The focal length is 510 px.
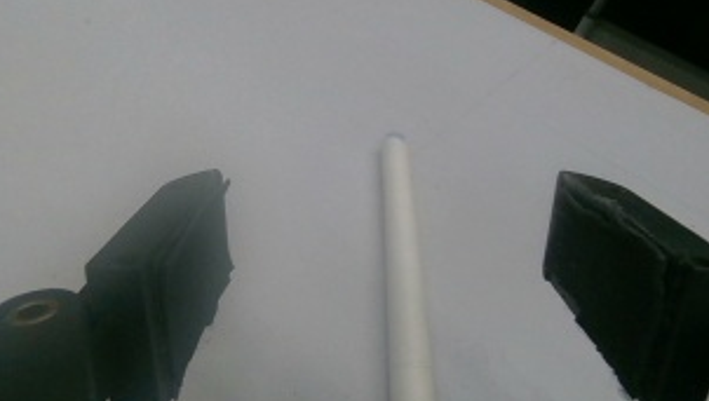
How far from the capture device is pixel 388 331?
0.537 feet

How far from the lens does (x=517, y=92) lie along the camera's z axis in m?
0.33

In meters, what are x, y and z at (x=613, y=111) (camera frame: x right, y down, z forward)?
(0.174, -0.060, 0.342)

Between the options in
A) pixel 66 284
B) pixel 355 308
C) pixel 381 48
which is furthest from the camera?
pixel 381 48

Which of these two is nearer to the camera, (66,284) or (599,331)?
(599,331)

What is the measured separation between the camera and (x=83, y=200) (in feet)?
0.57

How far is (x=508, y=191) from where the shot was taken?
0.24 m

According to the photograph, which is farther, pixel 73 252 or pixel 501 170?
pixel 501 170

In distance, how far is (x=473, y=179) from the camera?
0.798 ft

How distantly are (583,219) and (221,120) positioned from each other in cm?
17.3

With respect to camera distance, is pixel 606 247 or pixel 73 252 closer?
pixel 606 247

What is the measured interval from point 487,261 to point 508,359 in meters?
0.04

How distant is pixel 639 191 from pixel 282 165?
19.5cm

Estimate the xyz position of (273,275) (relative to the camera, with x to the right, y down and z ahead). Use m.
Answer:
(-0.027, 0.025, 0.173)

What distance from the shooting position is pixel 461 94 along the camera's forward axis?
0.990 ft

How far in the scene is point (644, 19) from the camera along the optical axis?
1467mm

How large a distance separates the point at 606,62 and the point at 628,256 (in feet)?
1.34

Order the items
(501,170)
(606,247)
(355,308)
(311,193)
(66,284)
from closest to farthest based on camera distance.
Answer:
(606,247) → (66,284) → (355,308) → (311,193) → (501,170)

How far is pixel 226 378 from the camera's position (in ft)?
0.47

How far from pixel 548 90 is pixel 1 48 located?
0.31 metres

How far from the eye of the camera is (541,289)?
0.20 meters

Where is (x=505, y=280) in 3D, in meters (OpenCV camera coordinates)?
(0.059, 0.031, 0.201)

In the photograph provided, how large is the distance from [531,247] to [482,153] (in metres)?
0.06
